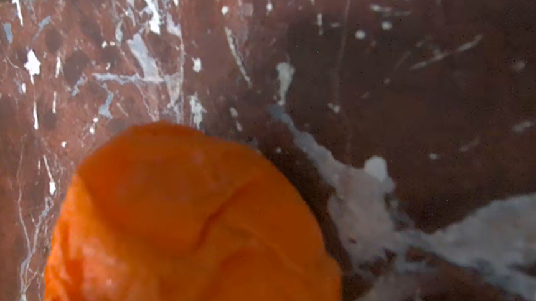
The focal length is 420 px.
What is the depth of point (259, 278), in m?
0.081
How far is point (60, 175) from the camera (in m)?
0.162
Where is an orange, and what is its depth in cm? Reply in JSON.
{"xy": [194, 279], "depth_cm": 7.9}
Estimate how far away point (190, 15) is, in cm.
12.2
